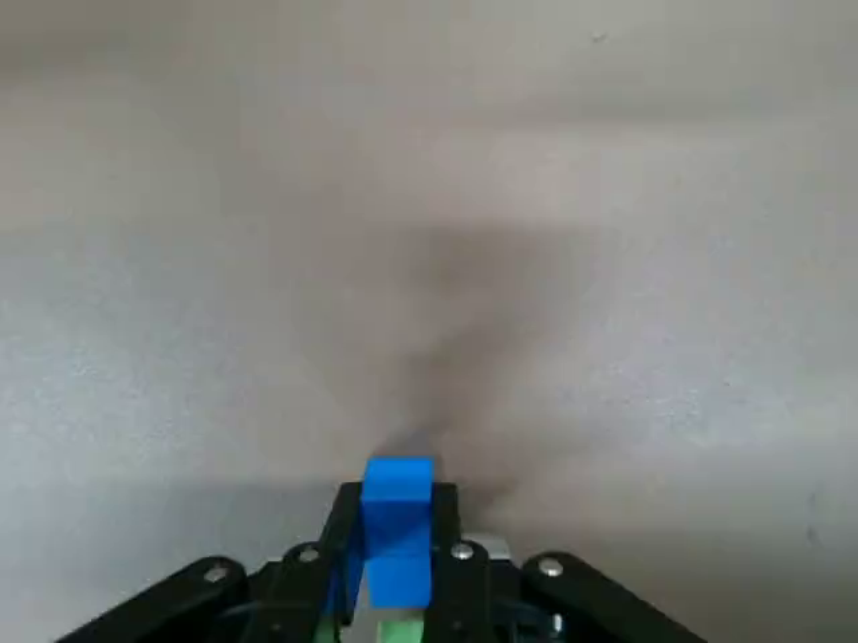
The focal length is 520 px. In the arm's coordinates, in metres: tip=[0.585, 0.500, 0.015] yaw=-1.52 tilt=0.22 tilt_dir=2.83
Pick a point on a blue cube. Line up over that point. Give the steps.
Blue cube: pixel (398, 516)
Spot straight below the gripper: (402, 505)
Gap right in the image ≈ 0.002 m
Gap up in the image ≈ 0.013 m (measured in the arm's xy plane; from this camera angle, the point appears below the landing spot)
Image right, in the arm's axes = (cos(yaw), sin(yaw)) = (cos(-1.52), sin(-1.52)) = (0.051, -0.999)
Image up, in the arm's axes = (-sin(yaw), cos(yaw)) = (0.999, 0.051)
Move = gap right × image right + gap up × image up = 0.002 × (0.051, -0.999) + 0.013 × (0.999, 0.051) = (0.013, -0.001) m
Goal = tip + move = (0.585, 0.500) + (0.013, -0.001) = (0.598, 0.499) m
Distance to move = √(0.013² + (-0.001)²) = 0.013 m
Lined up before the move (within 0.02 m)? 0.013 < 0.02, so yes
